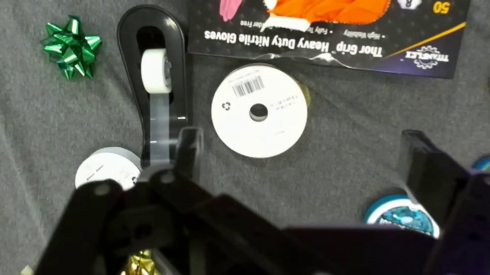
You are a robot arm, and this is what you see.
- Measure the width of the white ribbon spool from the image. Answer in cm. Round it. Answer in JSON.
- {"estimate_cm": 10}
- Please report the distance between the lens and the dispenser. Answer in cm. Round it. Answer in JSON.
- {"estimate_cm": 35}
- the depth at the box in cm? Round it. Answer in JSON.
- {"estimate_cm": 32}
